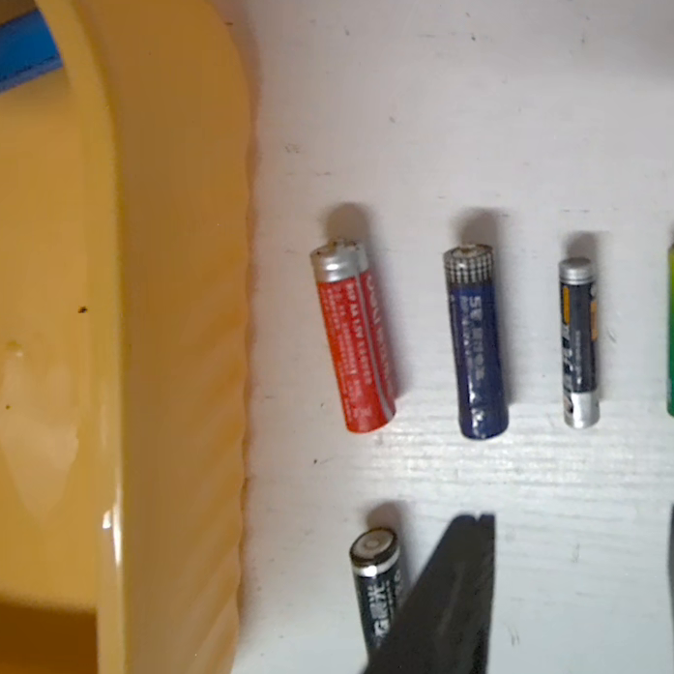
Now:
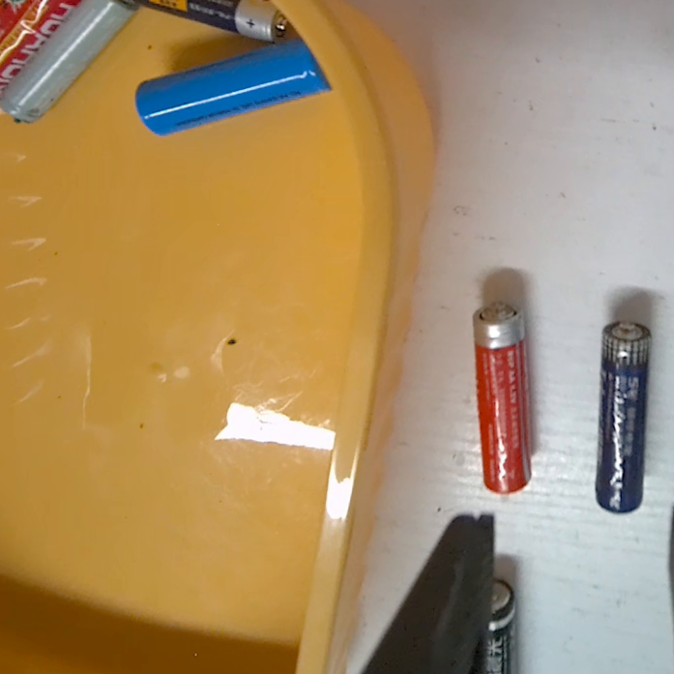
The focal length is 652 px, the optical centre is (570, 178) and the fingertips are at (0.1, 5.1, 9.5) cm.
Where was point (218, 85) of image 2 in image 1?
[14, 42]
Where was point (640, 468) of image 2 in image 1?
[500, 392]
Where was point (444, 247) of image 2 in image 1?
[281, 188]
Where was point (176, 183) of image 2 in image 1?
out of view
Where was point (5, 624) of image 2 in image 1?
out of view
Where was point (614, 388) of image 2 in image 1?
[459, 310]
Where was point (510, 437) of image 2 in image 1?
[360, 373]
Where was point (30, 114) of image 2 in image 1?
out of view
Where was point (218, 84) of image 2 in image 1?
[14, 41]
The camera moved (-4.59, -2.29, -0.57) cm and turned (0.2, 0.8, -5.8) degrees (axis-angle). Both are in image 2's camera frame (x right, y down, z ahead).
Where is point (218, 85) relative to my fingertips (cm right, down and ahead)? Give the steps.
Same point in image 1: (14, 42)
Lens distortion: small
With the camera's turn undone = (14, 42) rotated by (-0.2, -0.8, 5.8) degrees = (15, -14)
Shift in x = 15 - 218 = -203 px
Pixels from centre = 15 - 570 = -555 px
Depth = (focal length * move right - pixels from centre * move ahead) / shift = (652 * (-4.59) - (-555) * (-0.57)) / (-203) = (-2992.68 - 316.35) / (-203) = -3309.03 / (-203) = 16.3 cm
Right of the camera = (x - centre x) * depth / focal length = (218 - 570) * 16.3 / 652 = -8.8 cm
Down from the camera = (y - centre y) * depth / focal length = (85 - 178) * 16.3 / 652 = -2.3 cm
From the fingertips = (right, down, depth) - fingertips = (-8.8, -2.3, 16.3) - (0.1, 5.1, 9.5) = (-8.9, -7.4, 6.8) cm
Is that point where the fingertips would close? no
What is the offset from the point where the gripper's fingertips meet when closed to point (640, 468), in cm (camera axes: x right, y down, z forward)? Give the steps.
Same point in image 1: (500, 392)
Lens distortion: small
With the camera's turn undone = (500, 392) rotated by (-0.2, -0.8, 5.8) degrees = (469, 386)
Shift in x = 469 - 640 = -171 px
Pixels from centre = 469 - 570 = -101 px
Depth = (focal length * move right - pixels from centre * move ahead) / shift = (652 * (-4.59) - (-101) * (-0.57)) / (-171) = (-2992.68 - 57.57) / (-171) = -3050.25 / (-171) = 17.8 cm
Right of the camera ~ 1.9 cm
Down from the camera ~ 7.4 cm
From the fingertips = (right, down, depth) - fingertips = (1.9, 7.4, 17.8) - (0.1, 5.1, 9.5) = (1.8, 2.3, 8.3) cm
Is that point where the fingertips would close? no
